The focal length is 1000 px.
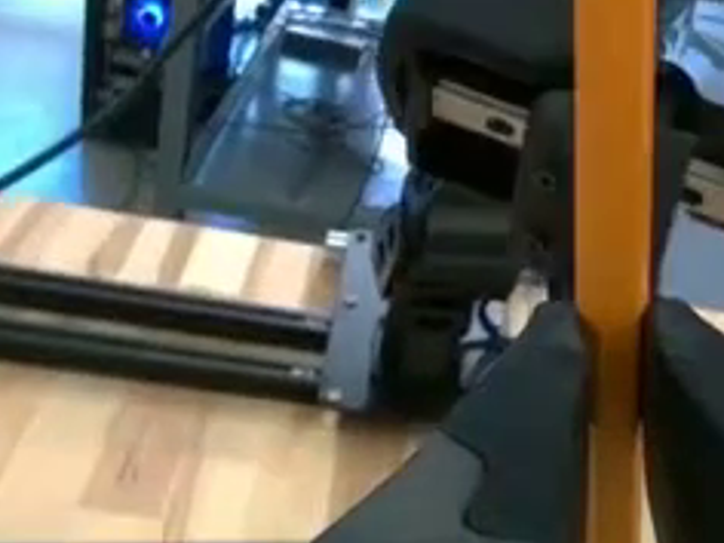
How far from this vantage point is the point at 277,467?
61.7 centimetres

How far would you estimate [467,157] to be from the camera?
8.68 inches

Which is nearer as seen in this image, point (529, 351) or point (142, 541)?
point (529, 351)

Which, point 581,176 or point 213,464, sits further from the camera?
point 213,464

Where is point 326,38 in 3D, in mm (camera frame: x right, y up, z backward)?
(-95, 679, -2895)

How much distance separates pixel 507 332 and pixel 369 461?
0.12m

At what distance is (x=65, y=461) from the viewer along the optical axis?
60.1 cm

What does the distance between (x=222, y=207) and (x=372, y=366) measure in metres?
1.50

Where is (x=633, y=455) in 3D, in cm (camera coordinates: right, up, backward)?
(2.9, -1.9, -10.4)

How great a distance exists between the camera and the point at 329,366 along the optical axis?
66.5 cm

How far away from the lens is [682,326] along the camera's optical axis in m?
0.10

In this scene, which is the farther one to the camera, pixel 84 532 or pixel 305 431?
pixel 305 431

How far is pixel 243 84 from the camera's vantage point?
2.59 m

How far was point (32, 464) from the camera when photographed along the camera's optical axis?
0.59m

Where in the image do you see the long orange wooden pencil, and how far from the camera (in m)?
(618, 13), 0.089 m

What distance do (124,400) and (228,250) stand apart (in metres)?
0.18

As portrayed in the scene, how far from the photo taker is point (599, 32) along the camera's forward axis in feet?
0.30

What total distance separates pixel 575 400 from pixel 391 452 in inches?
22.27
